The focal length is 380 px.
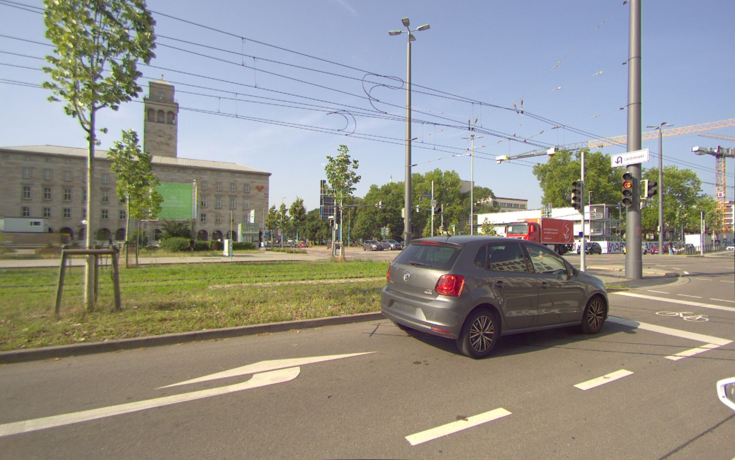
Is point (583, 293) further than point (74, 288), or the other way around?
point (74, 288)

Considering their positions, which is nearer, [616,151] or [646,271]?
[616,151]

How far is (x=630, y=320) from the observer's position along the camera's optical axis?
6.55m

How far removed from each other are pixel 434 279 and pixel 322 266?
11.0 metres

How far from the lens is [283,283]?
30.0ft

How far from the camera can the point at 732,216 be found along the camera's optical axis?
185ft

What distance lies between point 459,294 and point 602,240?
2927 inches

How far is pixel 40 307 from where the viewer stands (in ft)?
19.8

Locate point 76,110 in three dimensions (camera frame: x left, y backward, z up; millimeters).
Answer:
(4542, -5833, 1818)

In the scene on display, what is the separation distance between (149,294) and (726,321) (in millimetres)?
10797

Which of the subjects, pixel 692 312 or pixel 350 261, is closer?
pixel 692 312

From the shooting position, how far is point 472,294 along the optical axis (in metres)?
4.53

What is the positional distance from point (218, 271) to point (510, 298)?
9750 millimetres

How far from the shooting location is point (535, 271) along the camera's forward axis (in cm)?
520

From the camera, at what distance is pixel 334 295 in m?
7.71

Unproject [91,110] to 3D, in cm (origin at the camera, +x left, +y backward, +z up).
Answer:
(444, -600, 188)

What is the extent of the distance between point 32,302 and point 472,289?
7.25 meters

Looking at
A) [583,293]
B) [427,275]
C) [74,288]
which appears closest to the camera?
[427,275]

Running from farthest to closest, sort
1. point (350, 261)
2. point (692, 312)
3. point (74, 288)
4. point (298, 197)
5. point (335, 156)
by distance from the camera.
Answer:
point (298, 197) → point (335, 156) → point (350, 261) → point (74, 288) → point (692, 312)

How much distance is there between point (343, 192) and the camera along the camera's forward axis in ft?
65.8

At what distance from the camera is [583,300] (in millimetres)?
5730

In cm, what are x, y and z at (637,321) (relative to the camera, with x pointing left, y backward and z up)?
(-465, -656, -148)

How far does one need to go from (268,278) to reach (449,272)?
22.9 feet
